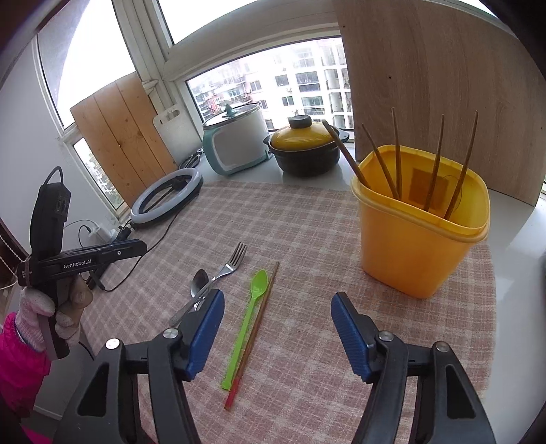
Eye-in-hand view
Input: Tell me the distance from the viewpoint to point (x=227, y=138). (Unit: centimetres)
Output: I'd say 47.0 cm.
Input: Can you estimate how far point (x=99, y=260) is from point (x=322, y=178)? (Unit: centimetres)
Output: Estimated: 42.4 cm.
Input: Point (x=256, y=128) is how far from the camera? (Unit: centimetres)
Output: That's 48.9 cm.
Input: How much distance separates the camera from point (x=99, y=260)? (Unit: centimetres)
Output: Maybe 15.6 cm.
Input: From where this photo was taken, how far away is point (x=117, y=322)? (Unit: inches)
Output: Somewhere near 12.2 in.
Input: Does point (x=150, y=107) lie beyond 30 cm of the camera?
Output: yep
